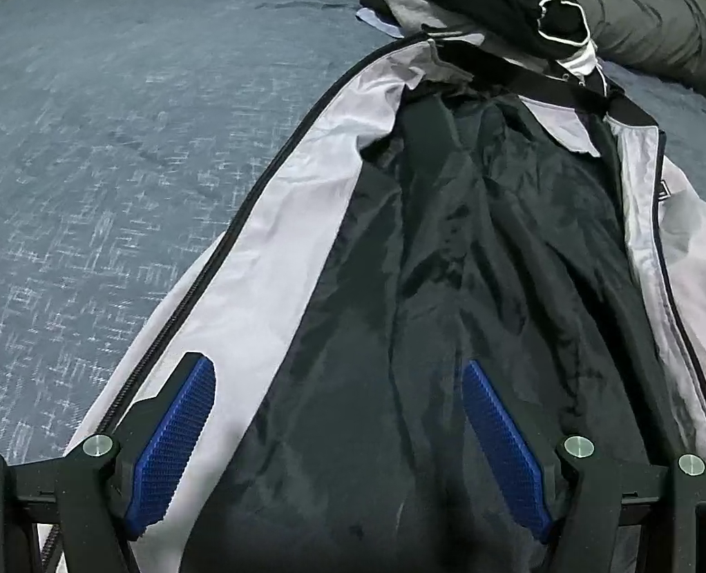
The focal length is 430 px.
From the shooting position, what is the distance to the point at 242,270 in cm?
21.9

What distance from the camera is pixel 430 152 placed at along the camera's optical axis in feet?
0.869

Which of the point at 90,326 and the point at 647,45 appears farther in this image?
the point at 647,45

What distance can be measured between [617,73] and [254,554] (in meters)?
1.032

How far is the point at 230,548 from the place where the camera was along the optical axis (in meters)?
0.128

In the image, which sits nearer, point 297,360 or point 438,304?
point 297,360

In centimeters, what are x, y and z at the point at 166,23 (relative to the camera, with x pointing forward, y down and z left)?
(49.1, -37.6, 27.0)

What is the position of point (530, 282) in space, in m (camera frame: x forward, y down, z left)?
(0.217, -0.001, -0.096)

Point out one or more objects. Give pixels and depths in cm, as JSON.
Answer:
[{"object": "blue-grey bedspread", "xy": [12, 201], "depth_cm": 23.7}, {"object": "light grey zip jacket", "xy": [307, 215], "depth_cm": 24.2}]

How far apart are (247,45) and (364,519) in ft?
1.695

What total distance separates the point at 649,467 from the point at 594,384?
12.3cm

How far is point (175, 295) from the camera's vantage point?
0.204 metres

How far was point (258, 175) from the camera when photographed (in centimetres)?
30.0

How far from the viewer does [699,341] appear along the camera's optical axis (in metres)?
0.217

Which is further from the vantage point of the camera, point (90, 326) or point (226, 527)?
point (90, 326)

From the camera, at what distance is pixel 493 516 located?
0.162 metres

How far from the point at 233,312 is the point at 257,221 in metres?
0.061

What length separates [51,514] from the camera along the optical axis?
60 millimetres
